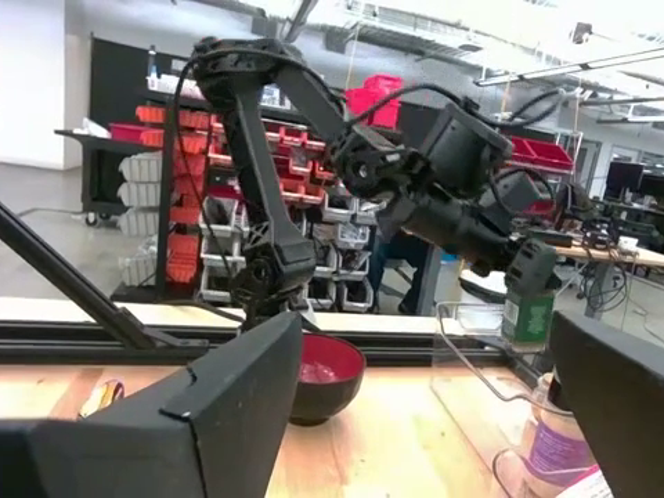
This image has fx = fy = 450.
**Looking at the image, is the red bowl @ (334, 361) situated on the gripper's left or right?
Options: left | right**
left

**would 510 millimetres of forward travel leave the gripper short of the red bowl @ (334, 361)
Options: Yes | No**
No

